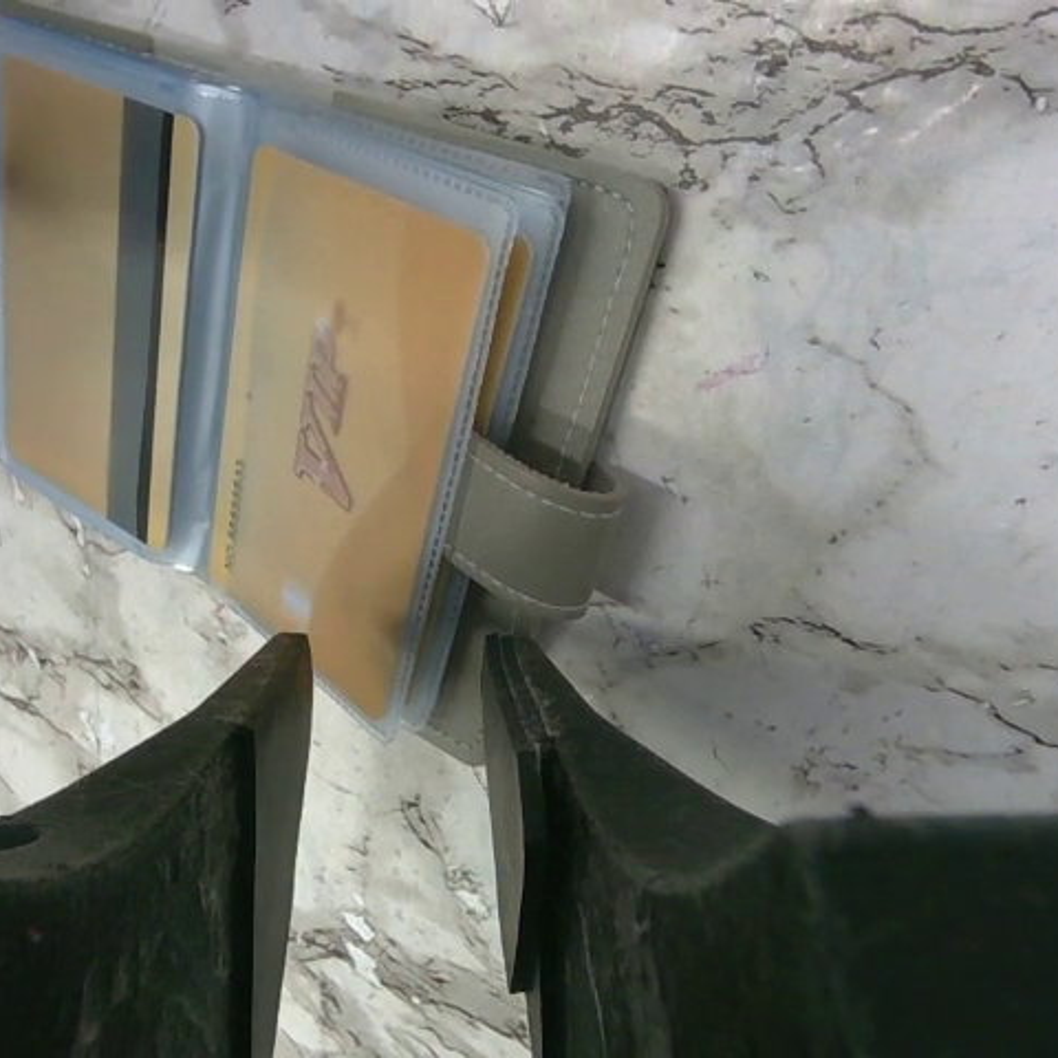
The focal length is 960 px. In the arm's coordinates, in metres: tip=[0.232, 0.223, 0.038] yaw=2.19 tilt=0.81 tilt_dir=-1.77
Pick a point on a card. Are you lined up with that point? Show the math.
Card: at (369, 274)
Where the gripper would land if it went straight down: (430, 635)
Offset right in the image ≈ -0.011 m
Offset up in the image ≈ 0.056 m
Image right, in the arm's axes = (cos(yaw), sin(yaw)) = (cos(2.19), sin(2.19)) = (-0.580, 0.814)
Image up, in the arm's axes = (-sin(yaw), cos(yaw)) = (-0.814, -0.580)
Move = offset right × image right + offset up × image up = -0.011 × (-0.580, 0.814) + 0.056 × (-0.814, -0.580) = (-0.039, -0.041) m
Target = tip + move = (0.232, 0.223) + (-0.039, -0.041) = (0.193, 0.182) m
Distance to move = √((-0.039)² + (-0.041)²) = 0.057 m
Lined up (within 0.02 m)? 0.057 ≥ 0.02, so no
